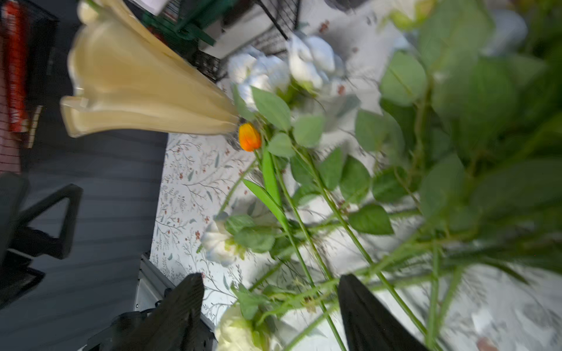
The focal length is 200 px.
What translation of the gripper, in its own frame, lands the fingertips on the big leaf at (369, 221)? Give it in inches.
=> right by 3.5 inches, down by 1.3 inches and forward by 3.3 inches
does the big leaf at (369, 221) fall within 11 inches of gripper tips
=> yes
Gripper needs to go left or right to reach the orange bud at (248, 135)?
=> left
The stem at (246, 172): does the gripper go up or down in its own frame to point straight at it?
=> down
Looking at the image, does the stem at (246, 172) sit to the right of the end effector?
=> no
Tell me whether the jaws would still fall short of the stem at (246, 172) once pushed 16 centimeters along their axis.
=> yes
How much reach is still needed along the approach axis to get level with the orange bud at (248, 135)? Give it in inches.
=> 9.1 inches
